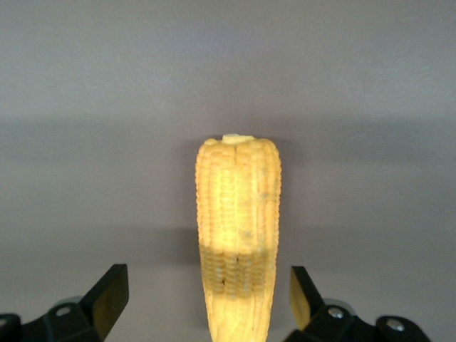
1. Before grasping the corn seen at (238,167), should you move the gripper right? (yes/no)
Yes
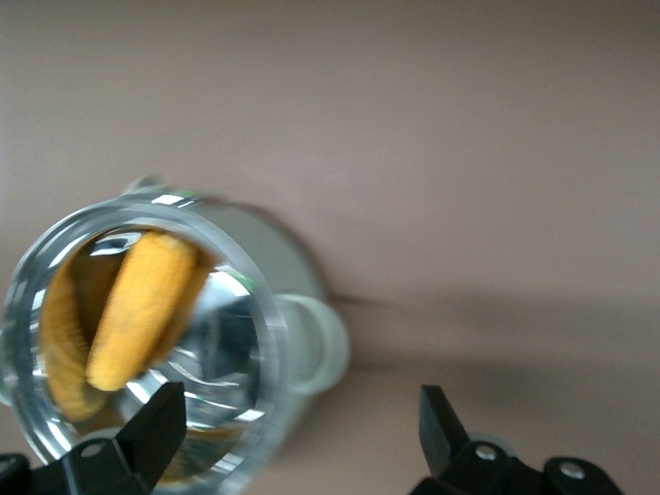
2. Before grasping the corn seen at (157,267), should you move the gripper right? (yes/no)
No
